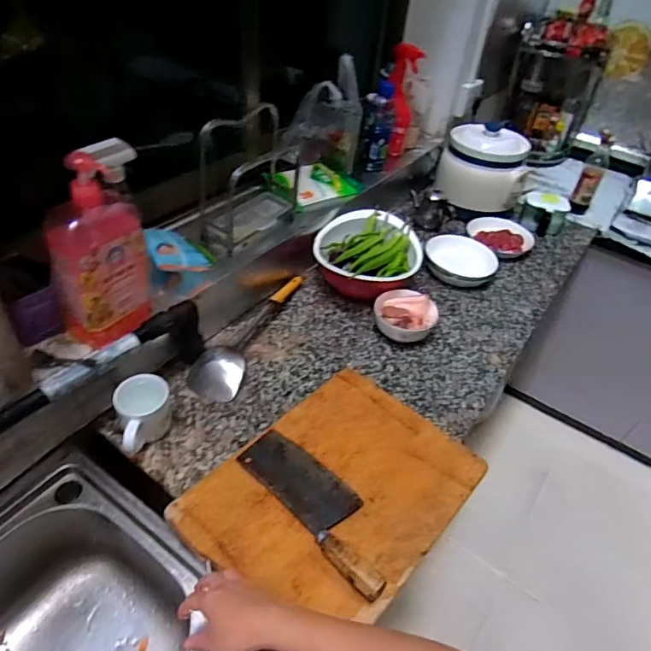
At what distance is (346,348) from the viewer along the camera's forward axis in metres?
0.954

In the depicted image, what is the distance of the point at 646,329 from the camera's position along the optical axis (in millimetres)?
1587

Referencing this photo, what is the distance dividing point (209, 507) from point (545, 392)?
1737 mm

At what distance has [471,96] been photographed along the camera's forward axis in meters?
1.374

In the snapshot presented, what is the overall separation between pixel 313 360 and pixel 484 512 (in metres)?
1.056

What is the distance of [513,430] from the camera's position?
1.741m

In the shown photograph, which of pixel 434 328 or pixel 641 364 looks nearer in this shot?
pixel 434 328

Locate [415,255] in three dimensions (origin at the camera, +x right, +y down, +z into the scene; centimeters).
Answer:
(19.4, -15.0, 106.0)

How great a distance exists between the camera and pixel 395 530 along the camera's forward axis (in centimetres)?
67.1

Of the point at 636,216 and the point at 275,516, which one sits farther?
the point at 636,216

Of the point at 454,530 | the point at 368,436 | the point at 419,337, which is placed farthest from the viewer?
the point at 454,530

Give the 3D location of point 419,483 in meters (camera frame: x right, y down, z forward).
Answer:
(0.139, 0.233, 0.724)

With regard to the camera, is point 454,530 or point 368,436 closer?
point 368,436

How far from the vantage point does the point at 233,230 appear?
3.040 ft

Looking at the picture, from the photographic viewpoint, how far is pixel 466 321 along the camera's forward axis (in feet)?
3.439

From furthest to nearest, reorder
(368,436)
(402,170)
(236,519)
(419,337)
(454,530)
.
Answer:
1. (454,530)
2. (402,170)
3. (419,337)
4. (368,436)
5. (236,519)

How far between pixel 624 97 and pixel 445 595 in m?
1.667

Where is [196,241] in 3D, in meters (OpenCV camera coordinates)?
(-0.248, -0.162, 0.949)

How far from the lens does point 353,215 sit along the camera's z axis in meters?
1.148

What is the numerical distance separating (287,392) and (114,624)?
43.2 cm

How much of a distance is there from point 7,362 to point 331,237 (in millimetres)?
699

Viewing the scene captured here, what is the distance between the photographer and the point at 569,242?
1330mm

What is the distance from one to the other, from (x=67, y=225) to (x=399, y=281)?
2.059 feet
